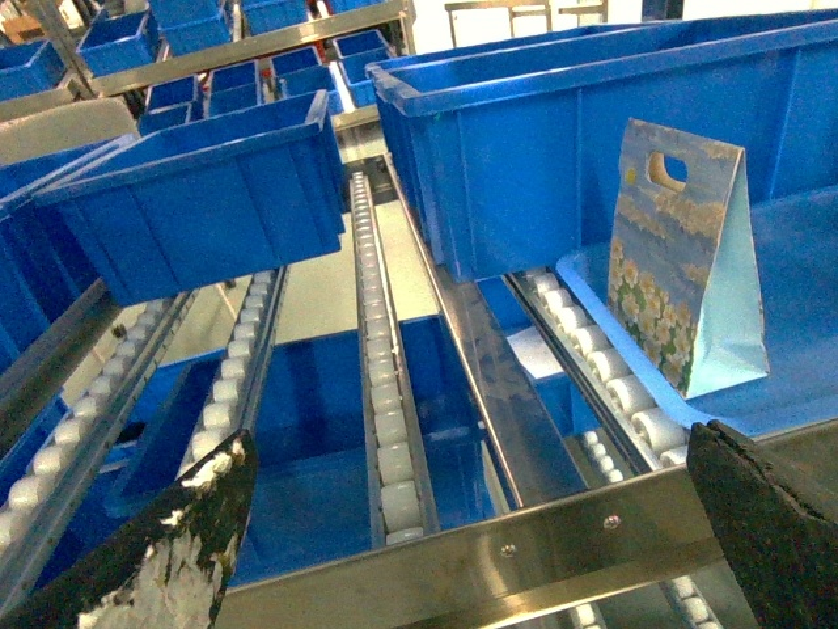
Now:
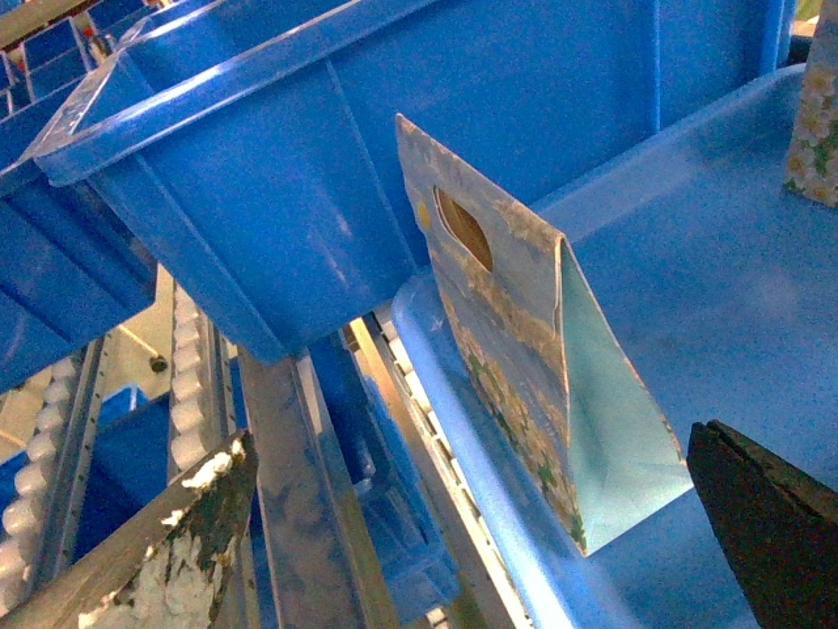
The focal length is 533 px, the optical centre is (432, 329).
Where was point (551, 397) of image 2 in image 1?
[702, 260]
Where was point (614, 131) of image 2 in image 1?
hidden
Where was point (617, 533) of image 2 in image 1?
[709, 390]
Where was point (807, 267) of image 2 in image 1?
out of view
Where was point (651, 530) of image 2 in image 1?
[731, 392]
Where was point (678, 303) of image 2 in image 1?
[767, 299]
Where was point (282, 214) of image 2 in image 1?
[514, 177]
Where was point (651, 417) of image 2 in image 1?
[753, 294]
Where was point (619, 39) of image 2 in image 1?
[758, 128]
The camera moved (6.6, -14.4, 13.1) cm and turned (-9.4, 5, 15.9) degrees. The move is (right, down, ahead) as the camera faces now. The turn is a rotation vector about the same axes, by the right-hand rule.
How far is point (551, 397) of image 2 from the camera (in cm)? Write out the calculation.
Same point in image 1: (702, 260)
Lens distortion: small
Without the rotation = (702, 260) rotated by (9.4, -5, -15.9) degrees = (616, 107)
Parallax in y = 107 − 397 = -290 px
Pixels from centre = 107 − 329 = -222 px
Depth = (focal length × move down − pixels from centre × move ahead) / parallax = (533 × (-14.4) − (-222) × 13.1) / (-290) = (-7675.2 − (-2908.2)) / (-290) = -4767 / (-290) = 16.4 cm
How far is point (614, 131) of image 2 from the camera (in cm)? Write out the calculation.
Same point in image 1: hidden, so can't triangulate
Estimated depth ≈ 34.6 cm
